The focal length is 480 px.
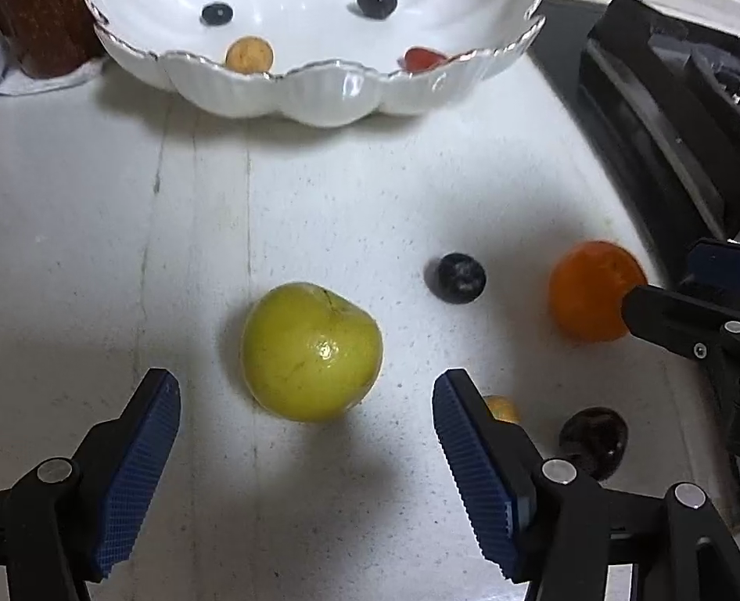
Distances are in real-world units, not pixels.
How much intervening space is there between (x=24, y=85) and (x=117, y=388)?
9.98 inches

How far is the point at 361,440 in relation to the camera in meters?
0.175

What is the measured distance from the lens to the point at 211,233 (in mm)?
212

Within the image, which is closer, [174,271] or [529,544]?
[529,544]

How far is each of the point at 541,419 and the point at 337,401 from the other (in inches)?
3.49

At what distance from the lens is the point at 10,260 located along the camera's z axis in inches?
7.60

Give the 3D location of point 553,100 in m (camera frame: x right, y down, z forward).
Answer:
(0.127, -0.129, 0.287)

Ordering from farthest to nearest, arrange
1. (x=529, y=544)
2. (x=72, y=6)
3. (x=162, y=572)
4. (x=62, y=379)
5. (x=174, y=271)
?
1. (x=72, y=6)
2. (x=174, y=271)
3. (x=62, y=379)
4. (x=162, y=572)
5. (x=529, y=544)

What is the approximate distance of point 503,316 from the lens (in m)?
0.205

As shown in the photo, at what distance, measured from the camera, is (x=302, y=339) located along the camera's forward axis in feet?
0.472

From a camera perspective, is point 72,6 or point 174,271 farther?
point 72,6

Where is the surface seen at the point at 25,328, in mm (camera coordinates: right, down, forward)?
(-155, 17, 178)

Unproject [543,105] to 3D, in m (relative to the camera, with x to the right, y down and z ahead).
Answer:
(0.117, -0.123, 0.282)

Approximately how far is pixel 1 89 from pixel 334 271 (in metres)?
0.291

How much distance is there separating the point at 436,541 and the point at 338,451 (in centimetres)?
5.0

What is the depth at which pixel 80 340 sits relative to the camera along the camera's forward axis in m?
0.179

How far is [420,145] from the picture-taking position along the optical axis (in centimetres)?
25.2

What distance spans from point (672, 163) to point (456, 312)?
0.190m

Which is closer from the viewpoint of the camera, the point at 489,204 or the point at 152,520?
the point at 152,520

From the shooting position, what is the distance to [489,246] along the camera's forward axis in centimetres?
22.3

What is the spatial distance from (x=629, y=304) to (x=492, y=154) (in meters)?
0.133

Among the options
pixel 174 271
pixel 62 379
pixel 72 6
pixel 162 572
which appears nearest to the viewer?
pixel 162 572

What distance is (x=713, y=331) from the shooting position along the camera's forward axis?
11.7 cm
